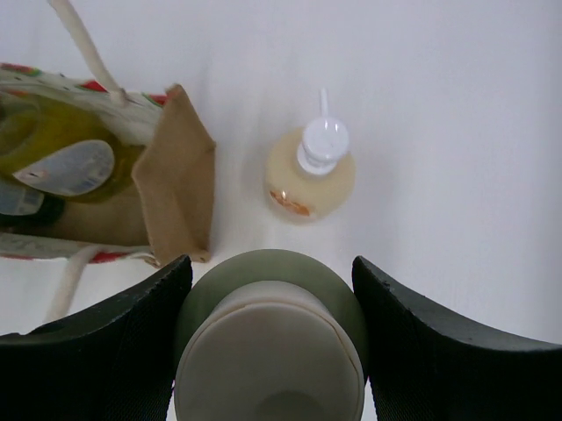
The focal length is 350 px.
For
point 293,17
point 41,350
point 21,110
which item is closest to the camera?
point 41,350

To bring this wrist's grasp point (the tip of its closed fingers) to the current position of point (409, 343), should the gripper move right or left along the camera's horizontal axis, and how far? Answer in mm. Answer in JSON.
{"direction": "right", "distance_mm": 36}

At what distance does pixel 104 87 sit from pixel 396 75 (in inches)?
12.97

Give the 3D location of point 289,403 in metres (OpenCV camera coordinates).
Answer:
(0.002, 0.046, 0.083)

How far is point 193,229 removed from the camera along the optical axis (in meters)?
0.340

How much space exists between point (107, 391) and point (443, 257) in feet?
1.282

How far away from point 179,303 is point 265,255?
0.115 ft

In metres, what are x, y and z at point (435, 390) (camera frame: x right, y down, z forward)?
(0.032, 0.037, 0.071)

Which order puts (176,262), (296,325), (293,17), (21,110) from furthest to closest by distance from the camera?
(293,17)
(21,110)
(176,262)
(296,325)

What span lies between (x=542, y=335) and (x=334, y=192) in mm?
319

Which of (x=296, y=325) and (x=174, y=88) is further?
(x=174, y=88)

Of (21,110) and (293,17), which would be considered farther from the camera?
(293,17)

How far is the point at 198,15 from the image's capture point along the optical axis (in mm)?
416

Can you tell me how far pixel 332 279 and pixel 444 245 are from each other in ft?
1.063

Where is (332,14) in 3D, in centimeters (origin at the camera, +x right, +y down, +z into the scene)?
(6.4, -24.8, 42.5)

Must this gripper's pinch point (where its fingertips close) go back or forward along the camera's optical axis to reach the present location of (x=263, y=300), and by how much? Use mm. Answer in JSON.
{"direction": "back", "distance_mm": 63}

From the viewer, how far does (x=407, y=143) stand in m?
0.408

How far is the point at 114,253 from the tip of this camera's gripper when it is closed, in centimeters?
13.7

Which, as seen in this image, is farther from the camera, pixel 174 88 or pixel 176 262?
pixel 174 88

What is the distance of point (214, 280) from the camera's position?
0.119 metres

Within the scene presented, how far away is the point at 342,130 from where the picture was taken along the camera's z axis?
0.211 metres

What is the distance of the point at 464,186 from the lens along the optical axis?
0.404m

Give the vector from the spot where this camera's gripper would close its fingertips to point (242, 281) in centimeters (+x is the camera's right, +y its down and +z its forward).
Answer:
(-0.9, 0.3, -3.3)

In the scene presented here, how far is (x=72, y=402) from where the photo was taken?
0.063m

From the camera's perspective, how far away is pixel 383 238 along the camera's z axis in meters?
0.392

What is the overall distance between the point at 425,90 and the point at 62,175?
0.402 metres

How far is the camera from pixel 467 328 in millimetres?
74
